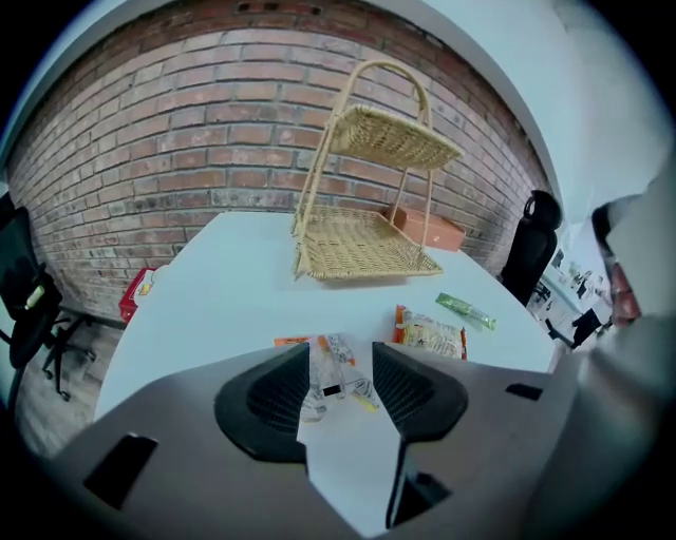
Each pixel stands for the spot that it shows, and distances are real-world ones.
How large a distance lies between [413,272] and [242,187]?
475 mm

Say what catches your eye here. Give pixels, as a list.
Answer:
- small packet (332, 363)
- dark office chair (528, 253)

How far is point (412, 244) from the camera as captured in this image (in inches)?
11.73

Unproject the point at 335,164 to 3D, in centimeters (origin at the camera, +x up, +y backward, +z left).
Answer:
(30.0, -40.4, 1.5)

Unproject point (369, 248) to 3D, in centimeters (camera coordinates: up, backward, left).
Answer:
(4.2, -31.9, -5.8)

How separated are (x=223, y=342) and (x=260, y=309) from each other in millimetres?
57

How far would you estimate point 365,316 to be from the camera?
0.662ft

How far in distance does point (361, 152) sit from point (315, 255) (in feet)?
0.519

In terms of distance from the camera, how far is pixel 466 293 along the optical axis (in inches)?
11.38

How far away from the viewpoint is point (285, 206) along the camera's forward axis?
0.443 m

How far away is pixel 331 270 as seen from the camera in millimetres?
231

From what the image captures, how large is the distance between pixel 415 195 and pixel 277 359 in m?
0.628

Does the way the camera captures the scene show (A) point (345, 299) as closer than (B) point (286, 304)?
No

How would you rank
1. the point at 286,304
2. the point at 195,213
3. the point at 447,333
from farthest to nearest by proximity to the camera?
the point at 195,213
the point at 286,304
the point at 447,333

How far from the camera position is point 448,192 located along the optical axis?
53.7 centimetres

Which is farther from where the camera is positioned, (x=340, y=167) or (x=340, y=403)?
(x=340, y=167)

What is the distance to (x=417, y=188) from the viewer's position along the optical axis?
1.650ft

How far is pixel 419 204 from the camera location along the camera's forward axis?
0.544 meters
